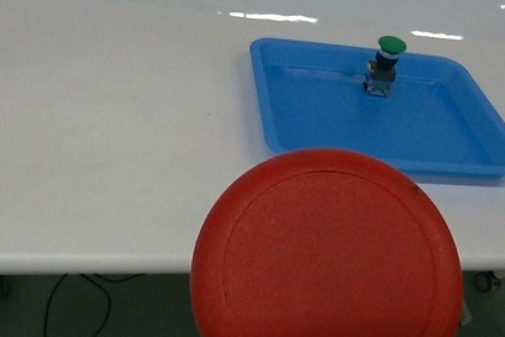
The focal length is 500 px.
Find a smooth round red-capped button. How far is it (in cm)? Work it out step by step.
Position in the image: (326, 278)
Edge pixels: (191, 283), (461, 283)
Apparent size = 461 - 191 = 270 px
Actual size: about 3.6 cm
Distance = focal length * actual size / apparent size = 500 * 3.6 / 270 = 6.7 cm
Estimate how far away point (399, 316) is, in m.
0.066
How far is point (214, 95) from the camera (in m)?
0.642
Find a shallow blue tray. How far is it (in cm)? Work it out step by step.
Position in the image: (436, 126)
Edge pixels: (259, 95), (504, 124)
Apparent size = sqrt((504 - 259)^2 + (124 - 95)^2) = 247 px
Actual size: about 32.9 cm
Distance = focal length * actual size / apparent size = 500 * 32.9 / 247 = 66.6 cm
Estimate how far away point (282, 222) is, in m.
0.068
